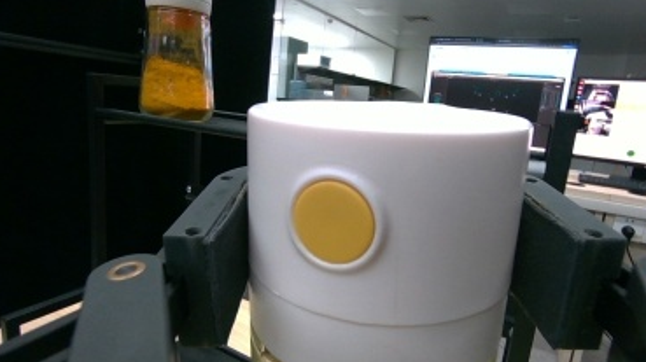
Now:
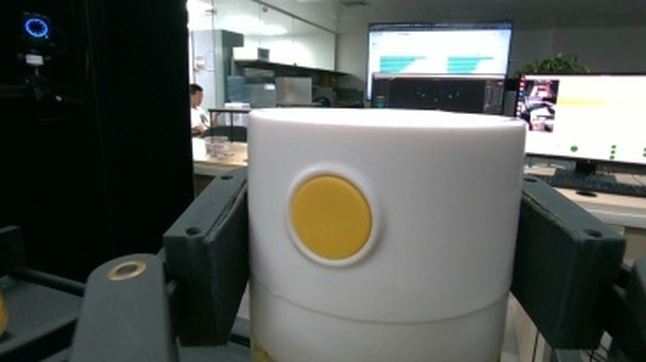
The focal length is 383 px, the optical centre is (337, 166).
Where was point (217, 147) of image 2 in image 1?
hidden
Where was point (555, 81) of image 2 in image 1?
[615, 86]
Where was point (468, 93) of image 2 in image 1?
[524, 95]
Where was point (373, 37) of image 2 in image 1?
[433, 50]
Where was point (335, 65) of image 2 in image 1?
[392, 79]
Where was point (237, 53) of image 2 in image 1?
[300, 59]
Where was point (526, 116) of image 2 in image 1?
[582, 119]
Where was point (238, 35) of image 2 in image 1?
[304, 43]
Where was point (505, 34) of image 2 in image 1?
[570, 51]
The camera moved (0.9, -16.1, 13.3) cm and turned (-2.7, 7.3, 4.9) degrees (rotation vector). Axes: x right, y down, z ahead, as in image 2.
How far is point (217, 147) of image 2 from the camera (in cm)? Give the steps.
Same point in image 1: hidden, so can't triangulate
Depth ≈ 182.5 cm
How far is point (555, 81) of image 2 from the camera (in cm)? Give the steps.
Same point in image 1: (615, 86)
Lens distortion: small
With the camera's turn undone = (615, 86) rotated by (2.7, -7.3, -4.9) degrees = (541, 54)
Disparity in y = 54 − 81 = -27 px
Pixels from centre = 54 − 166 = -112 px
Depth = (focal length × move down − pixels from centre × move ahead) / disparity = (383 × (-16.1) − (-112) × 13.3) / (-27) = (-6166.3 − (-1489.6)) / (-27) = -4676.7 / (-27) = 173.2 cm
